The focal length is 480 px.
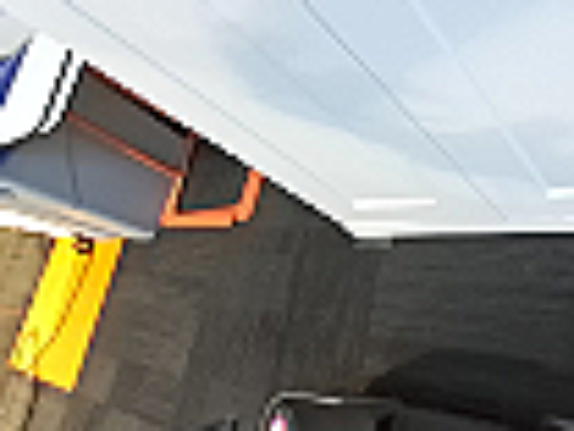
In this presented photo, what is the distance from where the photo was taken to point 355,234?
124.0cm

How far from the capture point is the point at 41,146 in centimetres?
148.8

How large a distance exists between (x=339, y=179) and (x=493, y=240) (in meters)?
0.363

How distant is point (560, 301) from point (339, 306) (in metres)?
0.503

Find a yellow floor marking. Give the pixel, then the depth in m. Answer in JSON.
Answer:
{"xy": [63, 312], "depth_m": 2.016}

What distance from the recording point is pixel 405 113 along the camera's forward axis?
66.9cm

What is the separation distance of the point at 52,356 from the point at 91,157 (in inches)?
34.00

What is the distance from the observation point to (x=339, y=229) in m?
1.284

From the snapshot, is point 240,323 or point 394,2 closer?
point 394,2

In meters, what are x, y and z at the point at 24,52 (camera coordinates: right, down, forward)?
(-0.812, -0.507, 1.528)

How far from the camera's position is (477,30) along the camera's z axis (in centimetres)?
48.4

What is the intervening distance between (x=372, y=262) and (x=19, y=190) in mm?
1057

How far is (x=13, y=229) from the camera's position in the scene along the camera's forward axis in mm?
2776

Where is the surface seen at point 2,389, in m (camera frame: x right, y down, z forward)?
(-1.209, 0.742, 2.124)

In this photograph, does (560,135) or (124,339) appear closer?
(560,135)

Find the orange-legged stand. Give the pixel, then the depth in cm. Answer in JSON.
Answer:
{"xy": [212, 218], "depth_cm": 160.0}

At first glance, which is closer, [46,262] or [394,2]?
[394,2]

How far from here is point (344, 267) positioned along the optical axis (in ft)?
4.033

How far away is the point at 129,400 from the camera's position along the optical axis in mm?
1551
